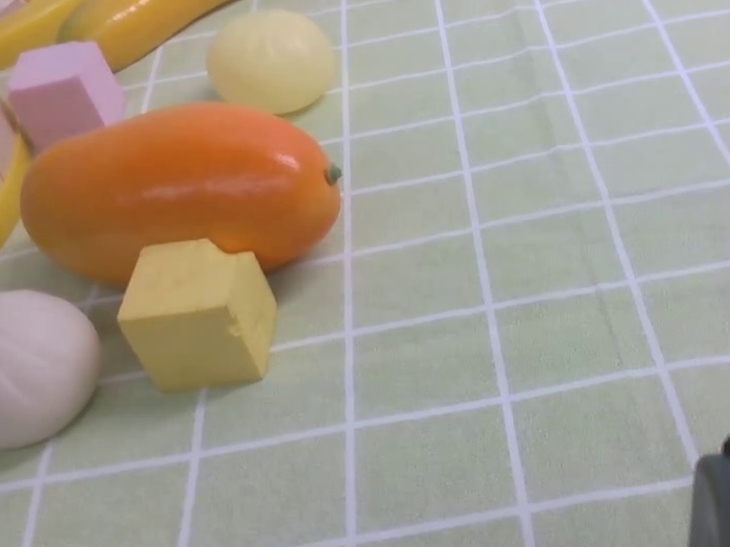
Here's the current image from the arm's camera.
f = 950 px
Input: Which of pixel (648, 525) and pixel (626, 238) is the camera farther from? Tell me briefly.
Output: Pixel (626, 238), by depth.
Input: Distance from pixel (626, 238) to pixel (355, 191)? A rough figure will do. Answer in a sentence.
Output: My estimate is 114 mm.
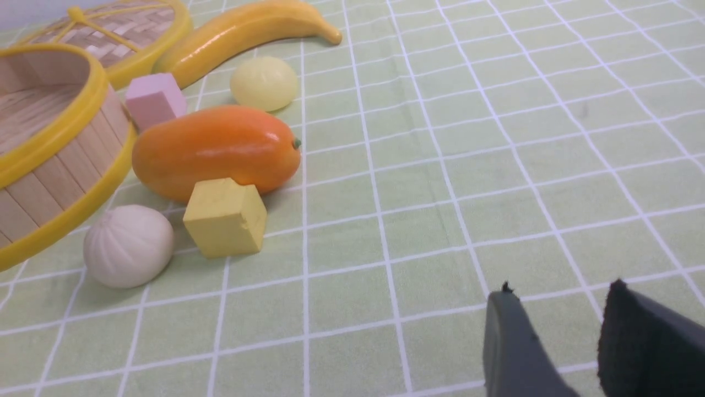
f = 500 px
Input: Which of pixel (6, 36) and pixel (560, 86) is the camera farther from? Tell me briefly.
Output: Pixel (6, 36), by depth.
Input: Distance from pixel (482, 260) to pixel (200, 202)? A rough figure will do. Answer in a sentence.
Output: My estimate is 174 mm.
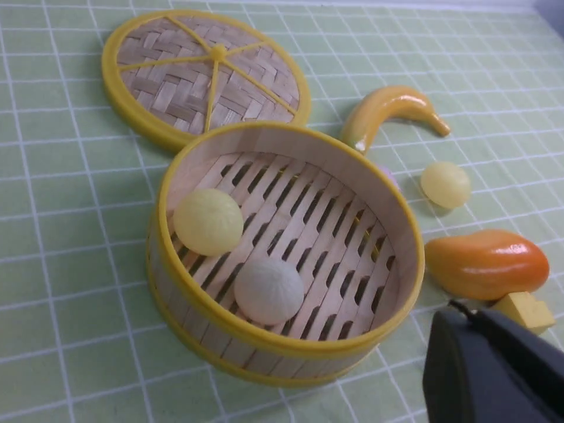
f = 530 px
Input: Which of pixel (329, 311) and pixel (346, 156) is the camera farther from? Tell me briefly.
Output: Pixel (346, 156), by depth.
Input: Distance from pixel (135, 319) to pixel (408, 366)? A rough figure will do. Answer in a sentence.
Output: My estimate is 225 mm.
